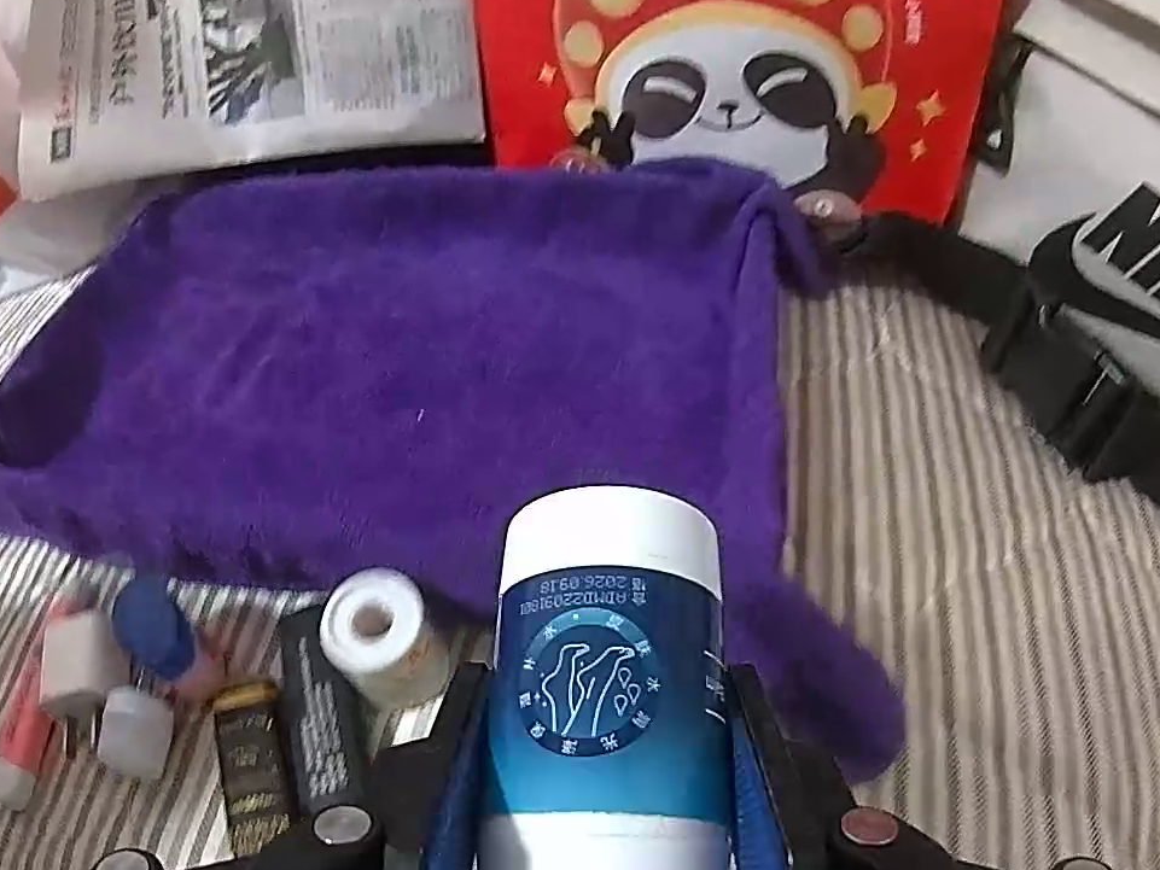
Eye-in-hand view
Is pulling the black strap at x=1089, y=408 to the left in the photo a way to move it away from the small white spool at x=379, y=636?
No

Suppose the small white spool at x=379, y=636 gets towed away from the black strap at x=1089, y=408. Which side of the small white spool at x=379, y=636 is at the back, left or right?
Right

